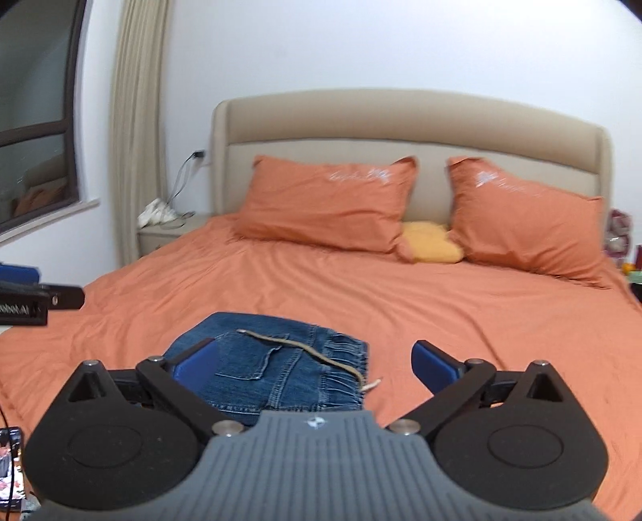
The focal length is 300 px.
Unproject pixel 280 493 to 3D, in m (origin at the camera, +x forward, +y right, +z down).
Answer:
(0.039, -0.007, 0.036)

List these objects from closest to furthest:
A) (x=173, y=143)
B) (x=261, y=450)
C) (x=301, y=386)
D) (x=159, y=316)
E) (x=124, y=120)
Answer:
(x=261, y=450) < (x=301, y=386) < (x=159, y=316) < (x=124, y=120) < (x=173, y=143)

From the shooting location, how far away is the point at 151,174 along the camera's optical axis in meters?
1.51

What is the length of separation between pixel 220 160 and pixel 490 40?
1451 millimetres

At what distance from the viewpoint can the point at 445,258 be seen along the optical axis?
0.94m

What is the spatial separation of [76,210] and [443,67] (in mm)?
1995

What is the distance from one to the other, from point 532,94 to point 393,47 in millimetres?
685

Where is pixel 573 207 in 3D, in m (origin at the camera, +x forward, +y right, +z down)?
(0.829, 0.972, -0.248)

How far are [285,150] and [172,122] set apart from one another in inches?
33.48

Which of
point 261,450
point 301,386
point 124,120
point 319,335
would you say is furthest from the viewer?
point 124,120

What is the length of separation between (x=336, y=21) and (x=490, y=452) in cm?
163.2

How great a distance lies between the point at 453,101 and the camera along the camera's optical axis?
3.319 feet

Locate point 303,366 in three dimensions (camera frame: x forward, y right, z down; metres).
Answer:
(0.427, -0.025, 0.138)

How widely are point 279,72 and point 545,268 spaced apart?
4.791ft

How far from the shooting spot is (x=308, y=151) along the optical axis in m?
1.25

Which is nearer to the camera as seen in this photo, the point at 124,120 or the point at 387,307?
the point at 387,307

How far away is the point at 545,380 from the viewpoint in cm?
7.1

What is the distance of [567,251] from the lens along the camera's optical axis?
799 mm

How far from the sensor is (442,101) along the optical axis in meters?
1.02

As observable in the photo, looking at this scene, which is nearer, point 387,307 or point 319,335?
point 319,335

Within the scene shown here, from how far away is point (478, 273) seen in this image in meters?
0.85

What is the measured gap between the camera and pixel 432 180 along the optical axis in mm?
1122

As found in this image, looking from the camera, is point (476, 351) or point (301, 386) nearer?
point (301, 386)
